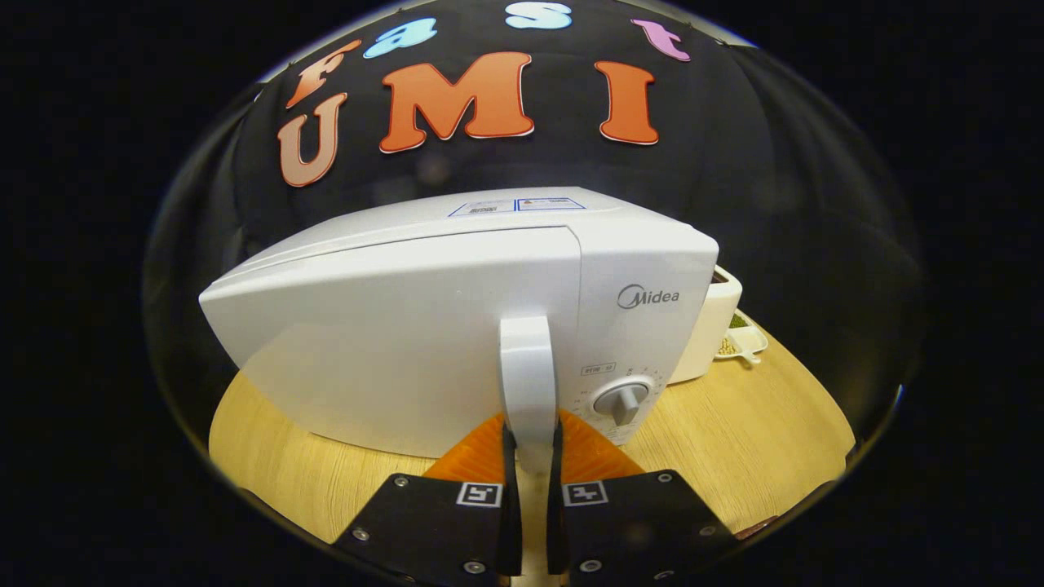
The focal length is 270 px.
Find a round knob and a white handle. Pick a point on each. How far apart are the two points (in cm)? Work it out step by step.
Round knob: at (617, 402), depth ≈ 15.4 cm
White handle: at (527, 359), depth ≈ 10.0 cm
Offset in the image plane ≈ 7.4 cm
Depth offset = 15.4 - 10.0 = 5.4 cm
Total distance = √(offset in the image plane² + depth offset²) = √(7.4² + 5.4²) = 9.2 cm
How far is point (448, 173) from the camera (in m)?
0.499
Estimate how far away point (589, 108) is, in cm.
42.3
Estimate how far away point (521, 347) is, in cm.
10.2
